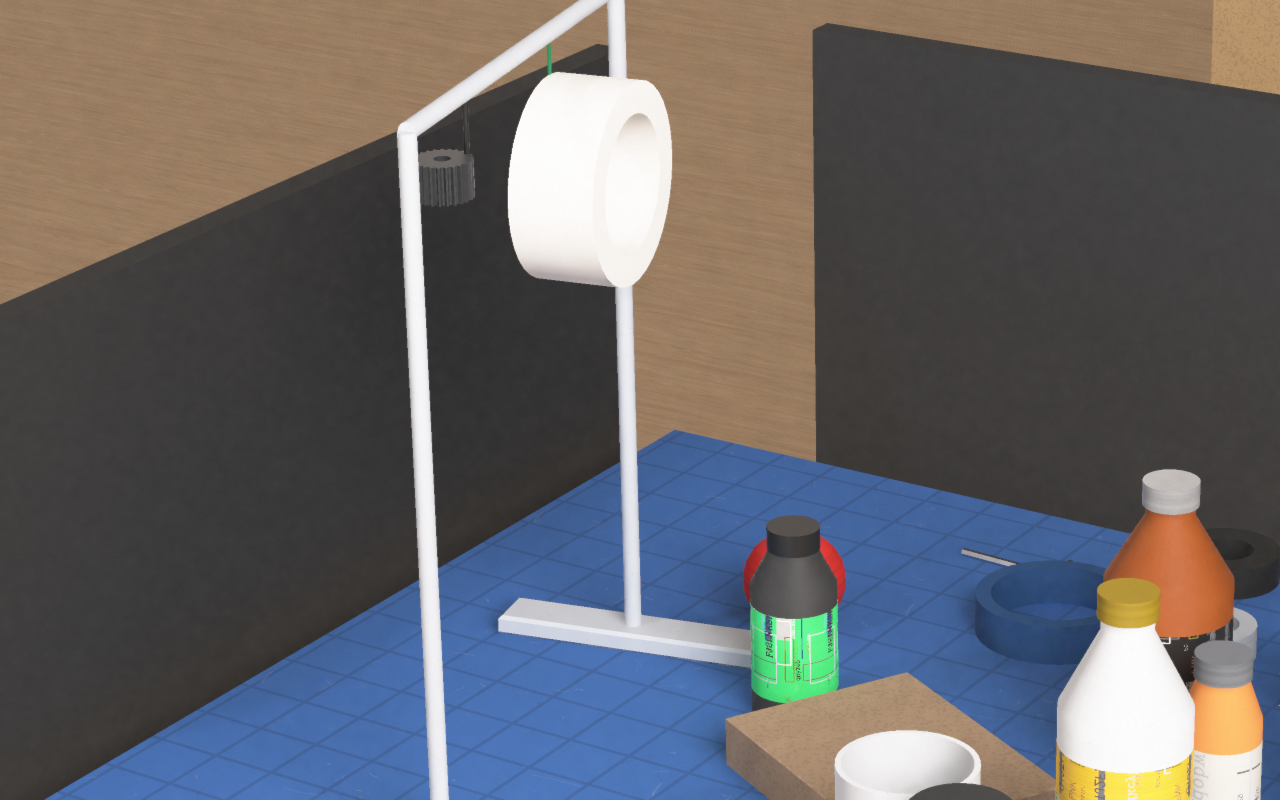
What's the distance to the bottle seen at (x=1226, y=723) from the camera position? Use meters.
1.97
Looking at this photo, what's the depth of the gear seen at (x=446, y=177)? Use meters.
1.95
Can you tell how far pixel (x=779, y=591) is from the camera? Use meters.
2.15
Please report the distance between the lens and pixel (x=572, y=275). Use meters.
2.06
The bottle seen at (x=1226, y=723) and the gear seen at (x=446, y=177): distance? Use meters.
0.48
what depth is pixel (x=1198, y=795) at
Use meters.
1.99
